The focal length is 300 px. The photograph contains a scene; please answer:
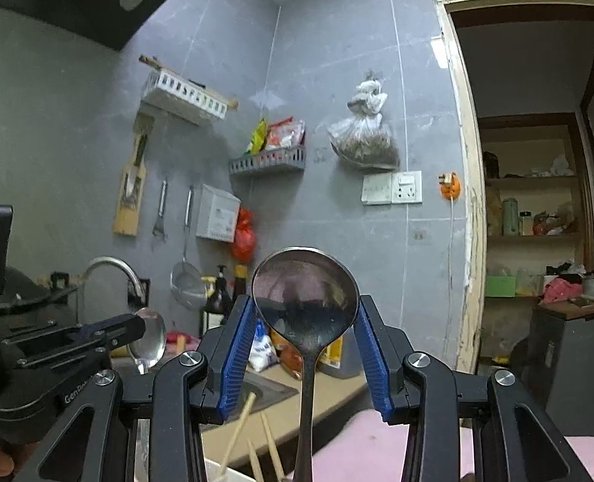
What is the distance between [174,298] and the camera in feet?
2.728

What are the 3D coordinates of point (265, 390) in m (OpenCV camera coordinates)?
(-0.069, 0.325, 0.584)

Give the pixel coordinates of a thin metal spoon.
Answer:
(149,340)

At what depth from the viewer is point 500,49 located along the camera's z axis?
3.868 feet

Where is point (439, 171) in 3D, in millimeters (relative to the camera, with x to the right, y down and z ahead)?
(369, -177, 694)

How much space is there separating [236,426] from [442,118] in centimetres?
85.9

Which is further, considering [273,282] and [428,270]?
[428,270]

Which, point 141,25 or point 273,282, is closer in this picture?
point 273,282

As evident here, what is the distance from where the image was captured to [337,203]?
0.862 meters

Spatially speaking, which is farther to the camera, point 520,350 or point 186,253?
point 520,350

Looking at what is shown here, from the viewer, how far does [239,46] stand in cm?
99.7

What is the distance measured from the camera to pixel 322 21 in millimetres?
985

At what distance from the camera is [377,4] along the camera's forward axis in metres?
0.839

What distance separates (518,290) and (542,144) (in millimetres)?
1024

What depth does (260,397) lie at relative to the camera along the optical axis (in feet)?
1.808

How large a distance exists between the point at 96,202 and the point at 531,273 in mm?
2199

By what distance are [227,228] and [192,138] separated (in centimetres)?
31.3

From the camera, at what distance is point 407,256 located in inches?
28.53
